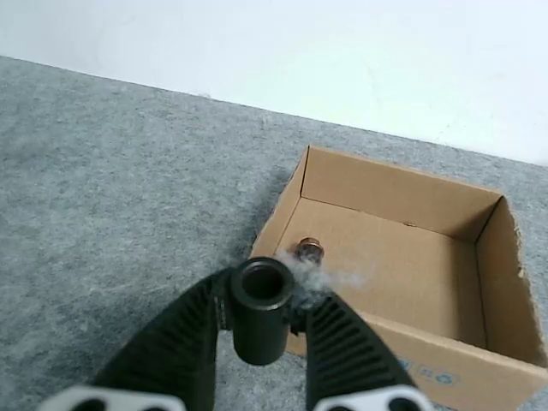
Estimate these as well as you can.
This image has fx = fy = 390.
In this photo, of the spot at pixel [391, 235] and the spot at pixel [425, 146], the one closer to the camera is the spot at pixel [391, 235].
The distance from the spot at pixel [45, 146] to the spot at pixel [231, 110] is 19.8 centimeters.
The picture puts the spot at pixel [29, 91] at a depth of 44.0 centimeters.
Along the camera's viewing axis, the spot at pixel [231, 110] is 46.2 centimeters out.
